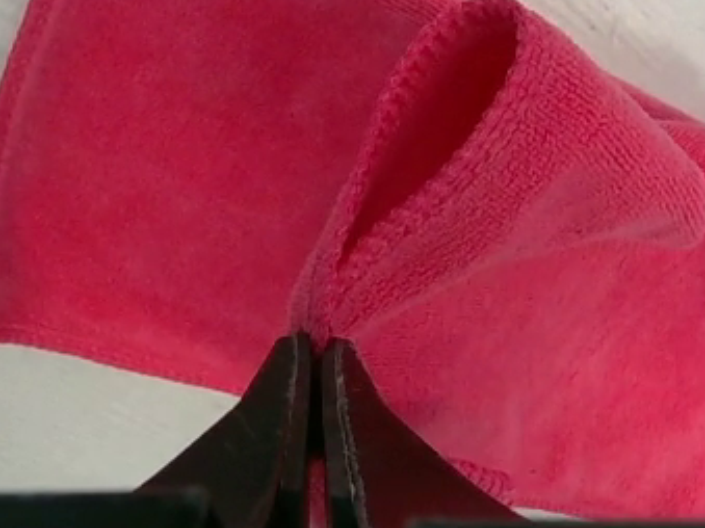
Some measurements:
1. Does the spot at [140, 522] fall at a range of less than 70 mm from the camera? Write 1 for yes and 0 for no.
1
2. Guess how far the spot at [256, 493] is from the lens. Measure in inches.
Approximately 3.1 in.
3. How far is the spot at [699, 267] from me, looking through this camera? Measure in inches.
About 10.3 in from the camera.
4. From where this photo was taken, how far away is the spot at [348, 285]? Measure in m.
Close to 0.142 m.
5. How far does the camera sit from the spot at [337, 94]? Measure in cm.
23.2 cm, roughly.
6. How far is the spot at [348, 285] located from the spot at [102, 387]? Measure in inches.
The distance is about 6.4 in.
